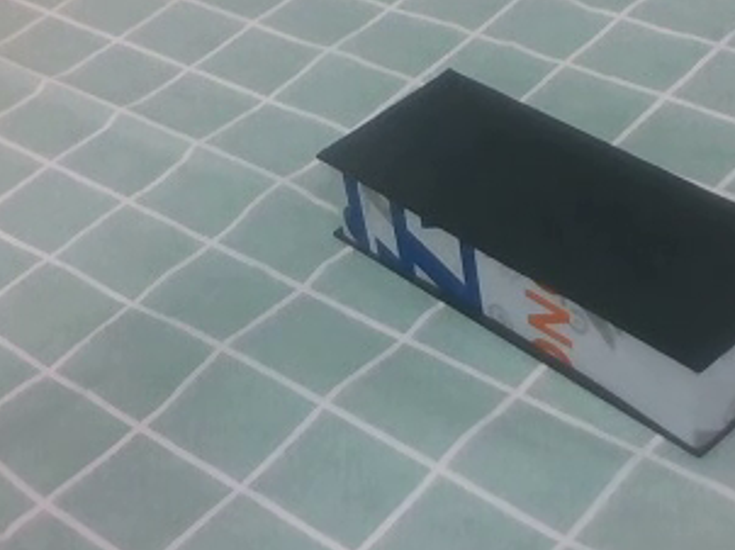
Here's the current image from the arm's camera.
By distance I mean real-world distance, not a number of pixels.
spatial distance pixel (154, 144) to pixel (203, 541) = 20.0 centimeters
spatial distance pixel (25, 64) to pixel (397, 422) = 27.3 centimeters
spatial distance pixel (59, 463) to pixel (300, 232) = 12.1 centimeters
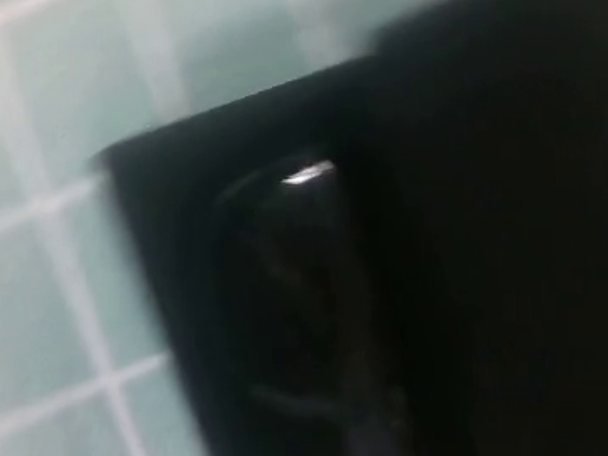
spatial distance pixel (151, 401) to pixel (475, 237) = 11.0 centimeters
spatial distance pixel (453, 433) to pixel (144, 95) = 13.8 centimeters
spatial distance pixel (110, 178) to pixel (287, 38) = 6.9 centimeters
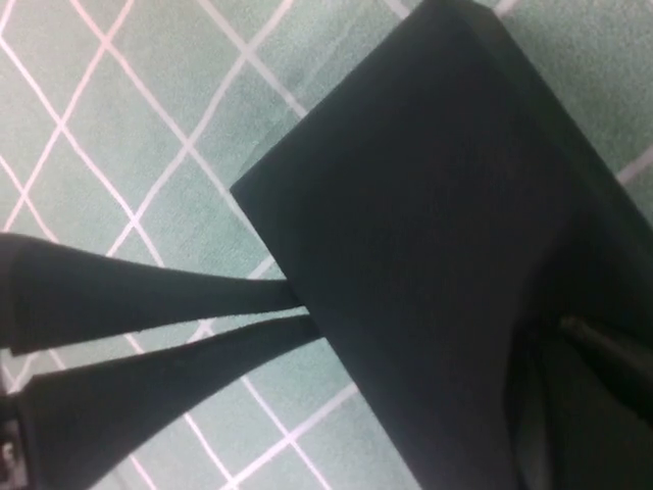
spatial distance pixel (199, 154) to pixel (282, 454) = 11.1 centimeters
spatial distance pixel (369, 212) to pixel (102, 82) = 13.8 centimeters
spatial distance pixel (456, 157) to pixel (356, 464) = 12.0 centimeters
